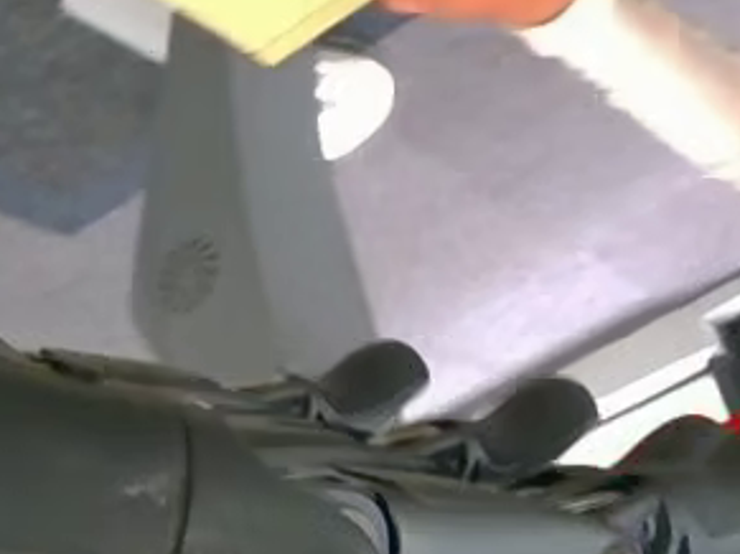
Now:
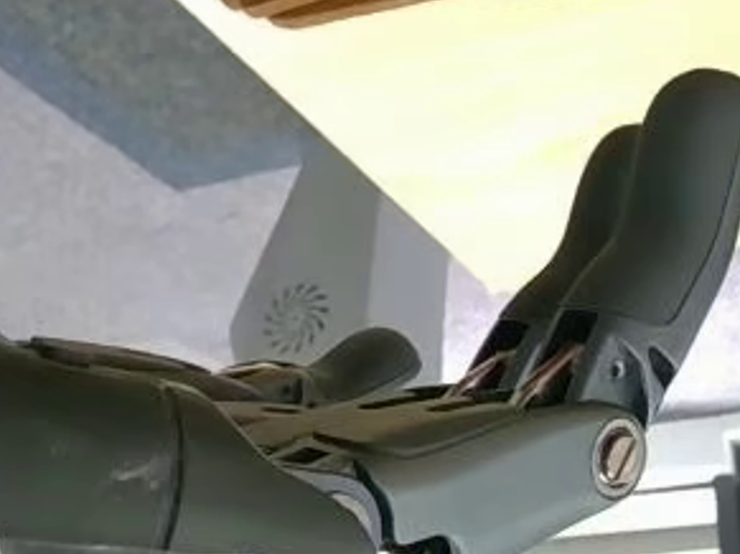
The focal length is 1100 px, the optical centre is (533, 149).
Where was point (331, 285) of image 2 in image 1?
[215, 236]
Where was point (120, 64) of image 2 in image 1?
out of view
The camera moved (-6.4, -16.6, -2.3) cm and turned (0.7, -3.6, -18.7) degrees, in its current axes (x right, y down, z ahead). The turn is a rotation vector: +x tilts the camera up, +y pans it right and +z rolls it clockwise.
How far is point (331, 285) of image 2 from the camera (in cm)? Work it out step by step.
Match in image 1: (215, 236)
Lens distortion: small
With the camera's turn undone = (215, 236) rotated by (-0.7, 3.6, 18.7) degrees = (274, 154)
Disparity in y = 154 - 285 = -131 px
Pixels from centre = 154 - 149 = 5 px
Depth = (focal length * move down - pixels from centre * move ahead) / disparity = (1100 * (-16.6) - 5 * (-2.3)) / (-131) = (-18260 - (-11.5)) / (-131) = -18248.5 / (-131) = 139.3 cm
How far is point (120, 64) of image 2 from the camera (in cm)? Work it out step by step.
Match in image 1: out of view, so can't triangulate
Estimated depth ~ 183.4 cm
